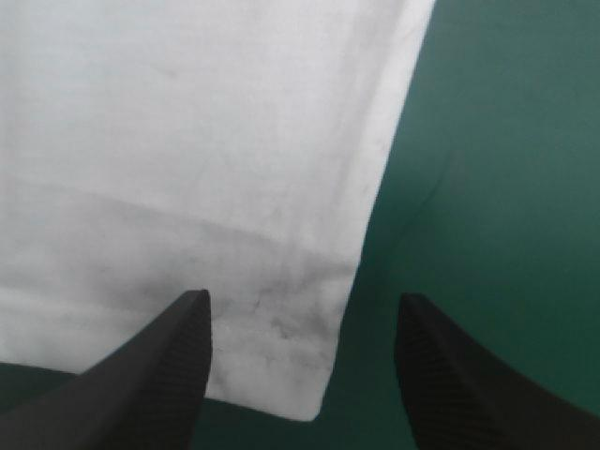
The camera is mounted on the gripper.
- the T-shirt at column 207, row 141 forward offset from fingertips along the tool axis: 0.02 m
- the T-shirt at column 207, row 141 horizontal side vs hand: left
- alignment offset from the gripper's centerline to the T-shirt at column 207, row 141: left 0.03 m, up 0.04 m
